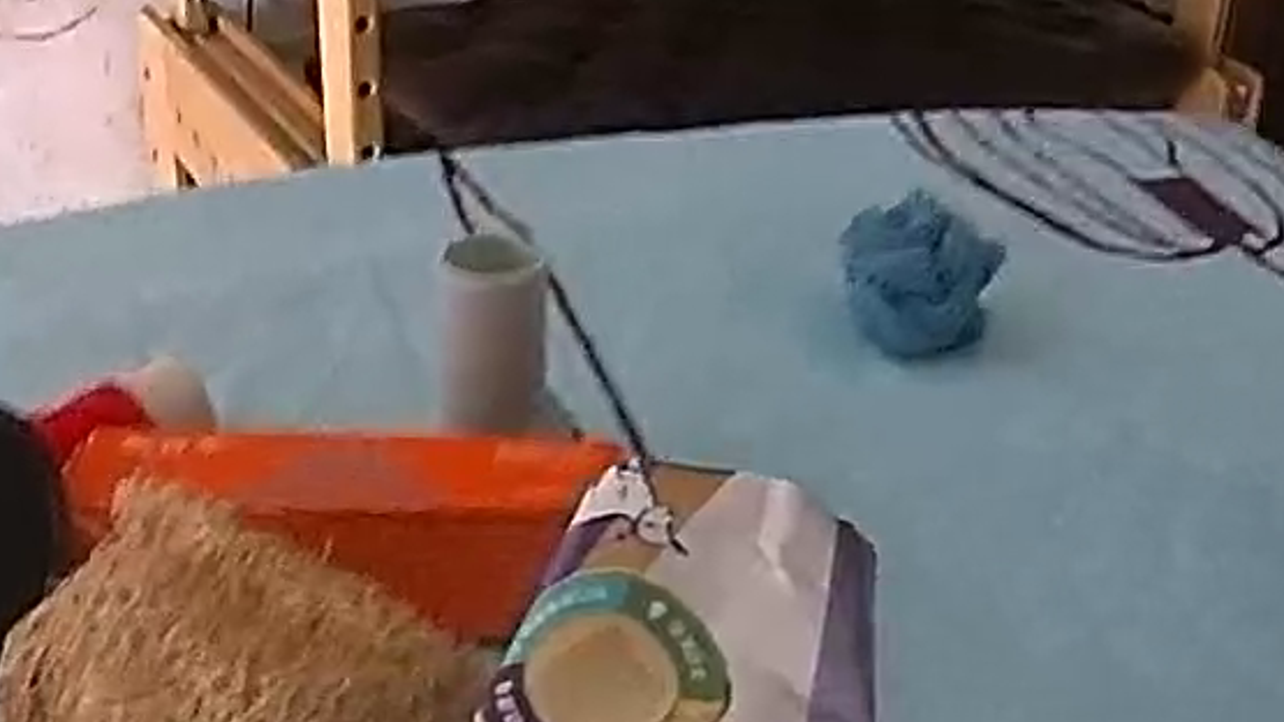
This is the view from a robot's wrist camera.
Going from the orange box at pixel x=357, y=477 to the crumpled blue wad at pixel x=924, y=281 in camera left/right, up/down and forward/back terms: 4 inches to the right, 2 inches up and 3 inches forward.
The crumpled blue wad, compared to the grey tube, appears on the right side in the image.
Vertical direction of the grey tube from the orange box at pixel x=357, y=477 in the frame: up
